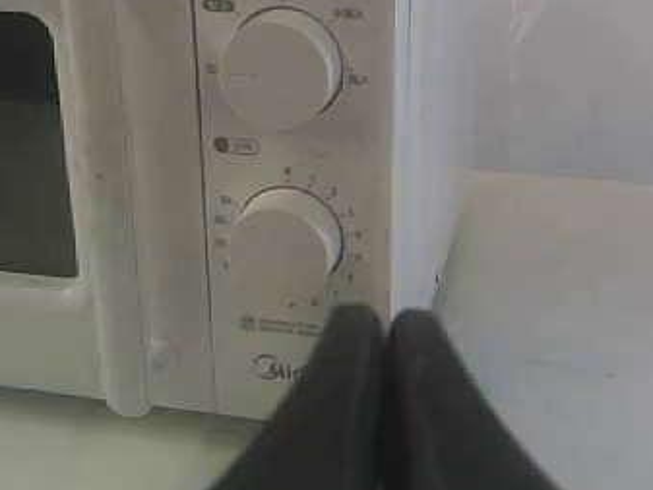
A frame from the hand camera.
The gap from the gripper tips to the handle near (117,188) is around 28.2 cm.
